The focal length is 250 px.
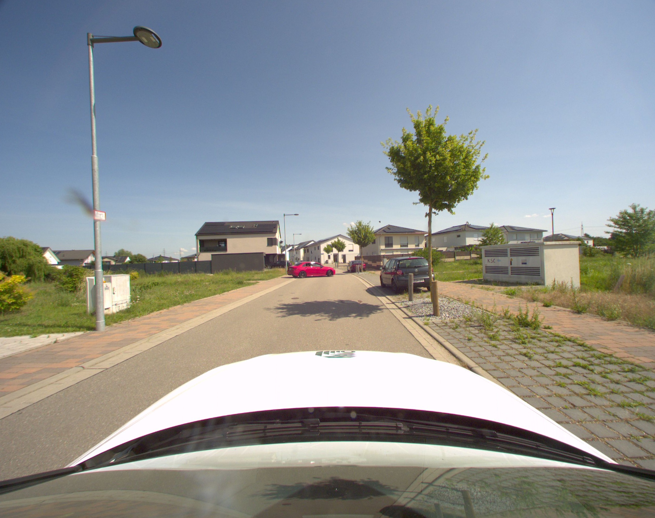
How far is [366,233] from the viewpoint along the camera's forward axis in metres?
25.9

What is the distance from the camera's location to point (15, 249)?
31.0m

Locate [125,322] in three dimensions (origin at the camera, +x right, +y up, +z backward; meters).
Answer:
(-5.06, -1.58, -6.00)

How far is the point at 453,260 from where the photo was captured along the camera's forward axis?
1246 inches

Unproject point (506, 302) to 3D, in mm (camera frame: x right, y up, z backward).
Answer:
(4826, -1228, -6796)

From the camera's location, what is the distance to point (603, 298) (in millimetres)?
5856

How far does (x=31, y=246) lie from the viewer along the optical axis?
3284cm

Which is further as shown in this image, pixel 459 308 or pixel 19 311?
pixel 19 311

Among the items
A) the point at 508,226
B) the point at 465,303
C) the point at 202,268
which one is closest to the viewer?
the point at 465,303

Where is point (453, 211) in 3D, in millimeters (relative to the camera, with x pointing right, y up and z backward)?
(3552, 1346, -7187)

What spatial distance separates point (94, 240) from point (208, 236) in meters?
40.2

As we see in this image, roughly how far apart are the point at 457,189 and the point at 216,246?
149ft

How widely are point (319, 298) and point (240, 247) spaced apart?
36.8 m

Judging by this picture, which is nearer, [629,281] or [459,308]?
[459,308]

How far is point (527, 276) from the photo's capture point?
33.6ft

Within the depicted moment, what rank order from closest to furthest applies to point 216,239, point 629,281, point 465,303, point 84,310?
point 465,303 < point 84,310 < point 629,281 < point 216,239

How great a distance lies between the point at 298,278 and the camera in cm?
2090

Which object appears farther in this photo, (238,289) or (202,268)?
(202,268)

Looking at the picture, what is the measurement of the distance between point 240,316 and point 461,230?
5112 cm

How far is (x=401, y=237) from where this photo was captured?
155 feet

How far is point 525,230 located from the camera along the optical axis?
179ft

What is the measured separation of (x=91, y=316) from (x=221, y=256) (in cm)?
3535

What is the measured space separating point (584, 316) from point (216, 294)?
11.9 meters
